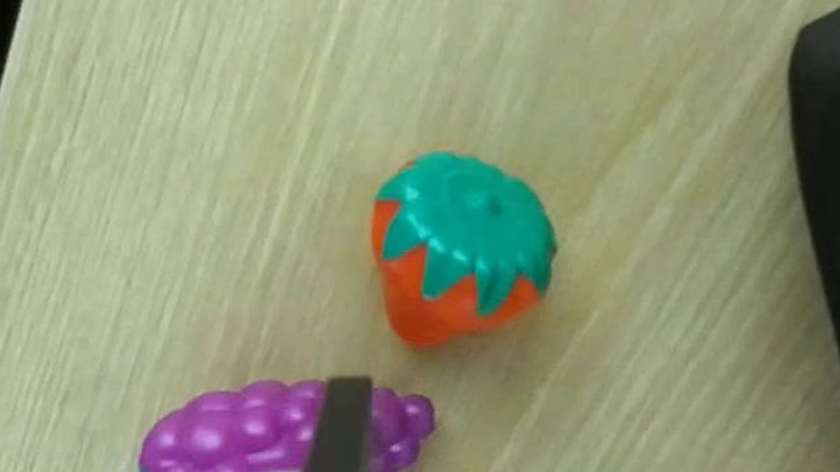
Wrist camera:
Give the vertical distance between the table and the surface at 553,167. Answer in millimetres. 0mm
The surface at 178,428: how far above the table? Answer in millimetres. 32mm
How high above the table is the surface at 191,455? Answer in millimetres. 37mm
